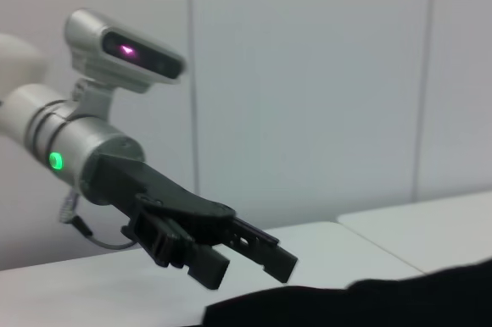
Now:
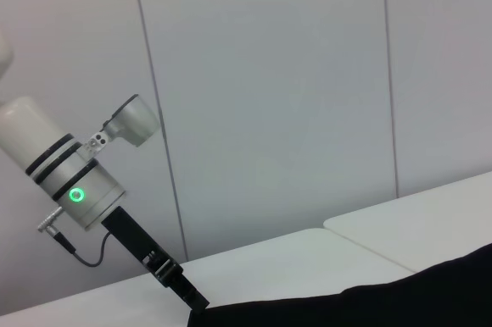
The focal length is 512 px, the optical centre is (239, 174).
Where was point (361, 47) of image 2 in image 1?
[396, 49]
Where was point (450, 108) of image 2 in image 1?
[476, 120]
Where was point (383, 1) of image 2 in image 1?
[423, 6]
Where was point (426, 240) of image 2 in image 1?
[439, 245]
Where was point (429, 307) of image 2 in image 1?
[438, 306]
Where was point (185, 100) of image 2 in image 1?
[216, 81]
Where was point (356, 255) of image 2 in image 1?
[368, 251]
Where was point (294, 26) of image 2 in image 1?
[332, 21]
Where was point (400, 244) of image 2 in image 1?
[413, 246]
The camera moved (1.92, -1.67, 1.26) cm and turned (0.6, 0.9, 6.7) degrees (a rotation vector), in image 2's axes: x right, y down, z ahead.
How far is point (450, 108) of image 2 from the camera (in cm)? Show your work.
In image 1: (476, 120)
Lens distortion: small
With the camera's turn undone = (476, 120) rotated by (-0.6, -0.9, -6.7) degrees = (459, 99)
Parallax in x = 459 − 450 = 9 px, too small to triangulate
Depth by eye ≈ 93.7 cm
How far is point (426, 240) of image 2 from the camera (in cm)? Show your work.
In image 1: (439, 245)
Lens distortion: small
With the camera's turn undone = (439, 245) rotated by (-0.6, -0.9, -6.7) degrees = (437, 227)
Parallax in y = 227 − 240 = -13 px
Pixels from centre = 227 − 174 = 53 px
Depth = (focal length × move down − pixels from centre × move ahead) ÷ parallax = (512 × (-1.67) − 53 × 1.26) ÷ (-13) = (-855.04 − 66.78) ÷ (-13) = -921.82 ÷ (-13) = 70.9 cm
